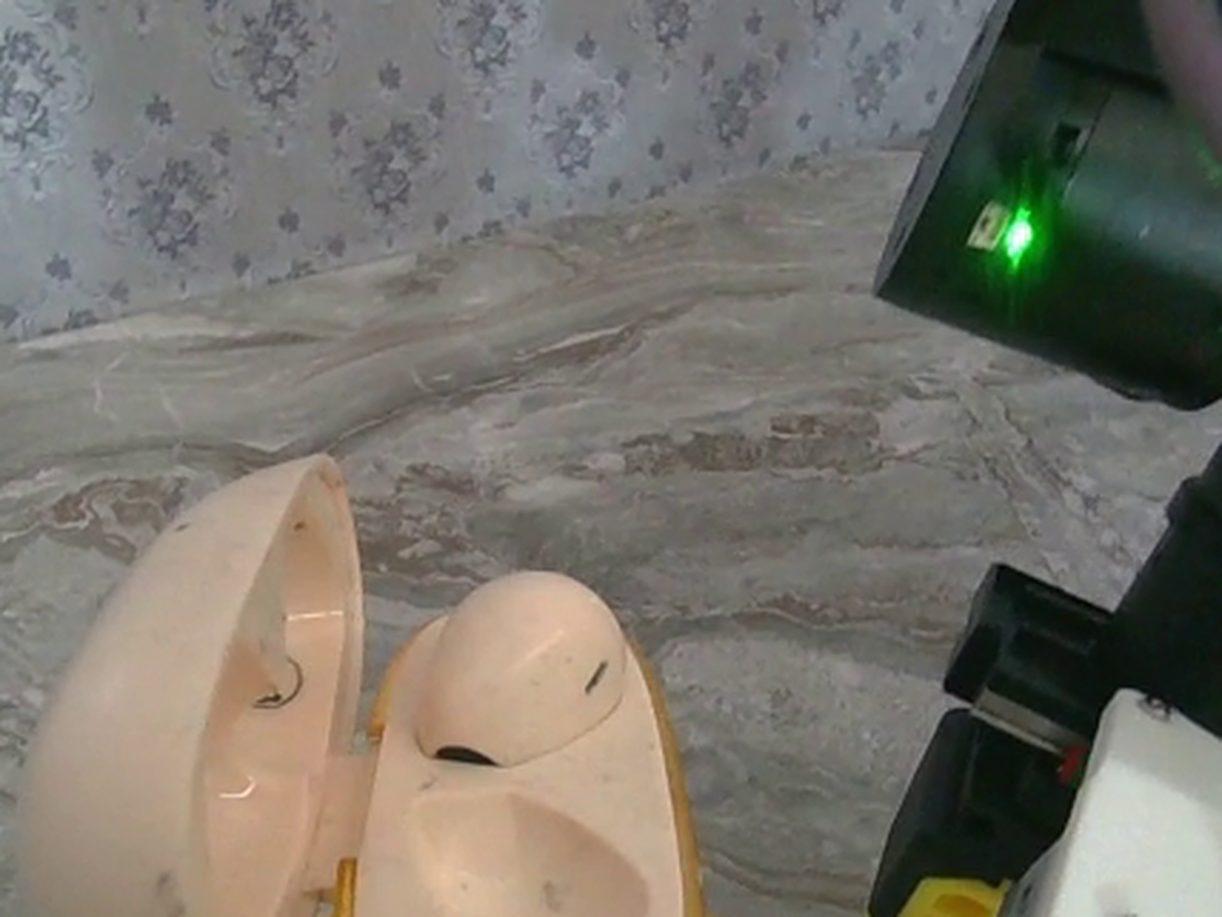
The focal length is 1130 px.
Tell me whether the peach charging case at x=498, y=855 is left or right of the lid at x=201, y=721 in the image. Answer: right
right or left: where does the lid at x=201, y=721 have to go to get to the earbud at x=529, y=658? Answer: right
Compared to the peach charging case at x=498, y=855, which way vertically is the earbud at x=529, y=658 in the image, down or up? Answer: up
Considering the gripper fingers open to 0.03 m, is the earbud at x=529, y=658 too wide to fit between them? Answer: nope
